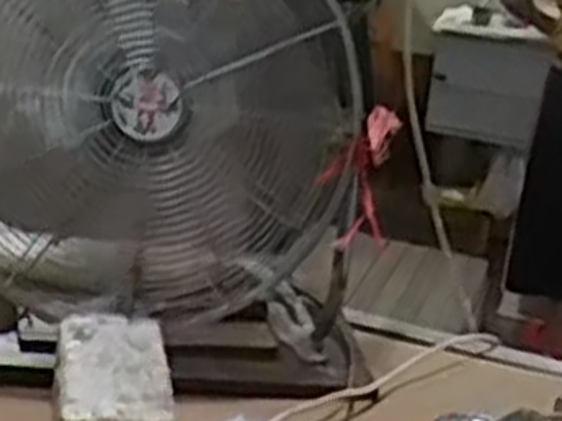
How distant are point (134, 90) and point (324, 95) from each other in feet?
0.674

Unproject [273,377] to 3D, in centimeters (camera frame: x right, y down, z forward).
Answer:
(-0.8, 18.5, 127.6)

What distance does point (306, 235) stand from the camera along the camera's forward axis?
53.82 inches

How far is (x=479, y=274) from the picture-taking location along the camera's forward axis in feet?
9.017

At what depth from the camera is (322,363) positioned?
1328 mm

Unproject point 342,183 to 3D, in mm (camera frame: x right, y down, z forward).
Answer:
(70, -31, 1335)

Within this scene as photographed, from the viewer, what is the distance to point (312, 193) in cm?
133.1

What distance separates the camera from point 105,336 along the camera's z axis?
3.782ft

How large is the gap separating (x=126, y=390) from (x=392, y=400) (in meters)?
0.358

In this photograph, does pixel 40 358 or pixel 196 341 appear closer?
pixel 40 358

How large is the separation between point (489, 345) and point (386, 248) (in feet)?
3.832

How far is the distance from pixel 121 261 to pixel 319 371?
0.850 ft

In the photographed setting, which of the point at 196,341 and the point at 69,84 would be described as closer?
the point at 69,84

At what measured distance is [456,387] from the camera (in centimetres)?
136.2

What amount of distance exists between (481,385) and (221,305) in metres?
0.329

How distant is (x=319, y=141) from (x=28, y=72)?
0.324 metres

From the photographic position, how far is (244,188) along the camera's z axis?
1353 millimetres

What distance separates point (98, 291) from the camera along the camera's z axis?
1281 mm

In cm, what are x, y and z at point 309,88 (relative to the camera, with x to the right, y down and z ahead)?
(3.1, -13.1, 125.0)

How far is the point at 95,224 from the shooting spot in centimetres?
131.7
